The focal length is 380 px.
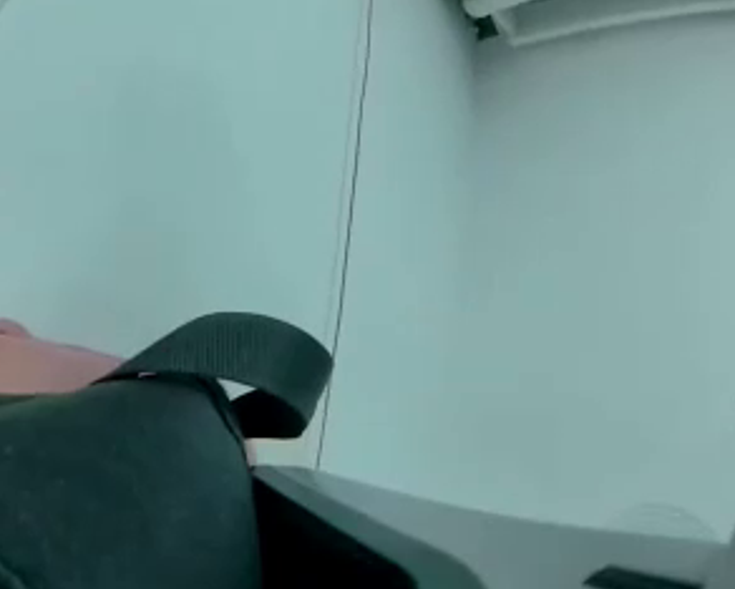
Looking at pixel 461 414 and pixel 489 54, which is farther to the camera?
pixel 489 54

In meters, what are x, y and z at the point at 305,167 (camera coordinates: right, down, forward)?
(-0.111, -0.247, 0.710)

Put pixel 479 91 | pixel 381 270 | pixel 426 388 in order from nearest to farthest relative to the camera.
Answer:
pixel 381 270, pixel 426 388, pixel 479 91

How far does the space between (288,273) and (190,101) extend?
341 mm

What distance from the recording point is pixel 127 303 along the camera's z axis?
0.430 meters

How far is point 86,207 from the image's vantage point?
0.375 meters

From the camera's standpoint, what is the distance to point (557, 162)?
142.7 cm

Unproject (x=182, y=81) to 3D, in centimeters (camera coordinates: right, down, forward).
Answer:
(-26.2, -32.9, 47.7)

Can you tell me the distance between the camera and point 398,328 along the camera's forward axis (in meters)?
1.021

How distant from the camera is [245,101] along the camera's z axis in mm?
579

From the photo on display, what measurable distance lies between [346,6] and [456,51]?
809 mm

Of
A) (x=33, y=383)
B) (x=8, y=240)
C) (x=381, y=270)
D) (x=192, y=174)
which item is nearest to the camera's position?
(x=33, y=383)

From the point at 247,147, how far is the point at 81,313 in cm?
38.3

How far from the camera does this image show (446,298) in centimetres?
127.8

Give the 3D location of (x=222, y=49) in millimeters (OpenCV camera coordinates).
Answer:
(-218, -418, 533)

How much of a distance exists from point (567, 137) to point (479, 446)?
1.166 metres

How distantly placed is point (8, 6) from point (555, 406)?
5.134 ft

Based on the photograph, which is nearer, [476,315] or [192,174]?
[192,174]

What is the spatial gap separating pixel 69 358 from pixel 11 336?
72 millimetres

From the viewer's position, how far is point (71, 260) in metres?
0.365

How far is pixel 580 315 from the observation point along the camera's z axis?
1.260 meters

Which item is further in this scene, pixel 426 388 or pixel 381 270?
pixel 426 388

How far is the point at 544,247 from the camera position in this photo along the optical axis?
4.478 ft
